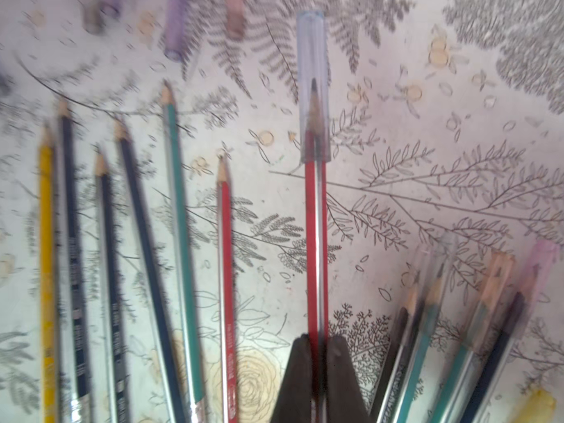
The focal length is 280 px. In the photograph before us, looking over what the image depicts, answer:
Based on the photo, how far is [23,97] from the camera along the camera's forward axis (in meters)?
0.198

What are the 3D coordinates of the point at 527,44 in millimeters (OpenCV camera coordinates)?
(141, -89, 137)

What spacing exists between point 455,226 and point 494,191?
28 millimetres

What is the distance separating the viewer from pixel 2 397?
0.593 ft

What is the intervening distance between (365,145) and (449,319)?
0.097m

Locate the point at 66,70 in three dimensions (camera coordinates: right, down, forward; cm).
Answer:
(-13.6, -8.5, 19.4)

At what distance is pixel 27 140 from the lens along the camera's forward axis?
0.194 m

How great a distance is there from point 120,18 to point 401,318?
0.787 ft

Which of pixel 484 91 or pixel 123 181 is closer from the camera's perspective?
pixel 484 91

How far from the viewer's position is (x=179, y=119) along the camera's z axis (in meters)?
0.175

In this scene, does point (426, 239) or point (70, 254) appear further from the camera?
point (70, 254)

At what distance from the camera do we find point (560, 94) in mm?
131

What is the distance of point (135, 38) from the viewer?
186 mm

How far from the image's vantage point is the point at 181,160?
17.2 centimetres

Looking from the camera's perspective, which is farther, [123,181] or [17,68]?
[17,68]

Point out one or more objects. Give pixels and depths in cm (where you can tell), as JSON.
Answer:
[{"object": "clear protective cover", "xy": [314, 86]}, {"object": "red pencil", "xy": [316, 235], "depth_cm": 9.0}, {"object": "yellow cover", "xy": [533, 418], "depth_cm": 12.0}]

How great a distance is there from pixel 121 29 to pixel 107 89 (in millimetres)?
38

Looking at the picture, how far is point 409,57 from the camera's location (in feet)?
0.492
